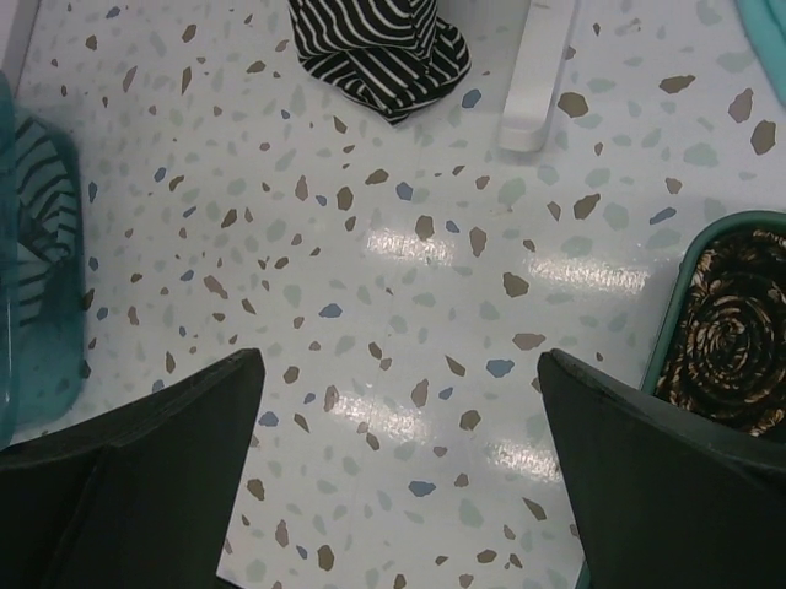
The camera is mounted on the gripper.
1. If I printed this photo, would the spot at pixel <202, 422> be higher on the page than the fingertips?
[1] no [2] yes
[1] no
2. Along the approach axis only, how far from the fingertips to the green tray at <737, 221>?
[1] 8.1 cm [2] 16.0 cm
[1] 8.1 cm
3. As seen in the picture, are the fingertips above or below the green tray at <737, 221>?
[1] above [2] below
[2] below
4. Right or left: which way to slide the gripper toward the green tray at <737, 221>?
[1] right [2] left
[1] right
